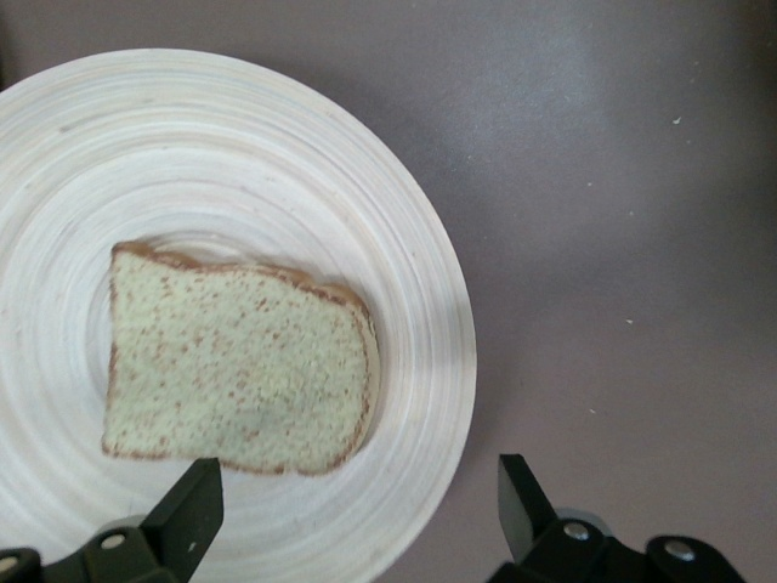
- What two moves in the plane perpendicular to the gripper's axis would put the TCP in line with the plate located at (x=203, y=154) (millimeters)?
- left 82 millimeters, then up 120 millimeters
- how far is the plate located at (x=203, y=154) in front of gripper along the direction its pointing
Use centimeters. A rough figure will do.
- approximately 8 centimeters
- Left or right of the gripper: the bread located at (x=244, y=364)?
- left
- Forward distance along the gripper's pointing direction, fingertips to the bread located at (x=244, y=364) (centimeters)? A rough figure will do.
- approximately 8 centimeters
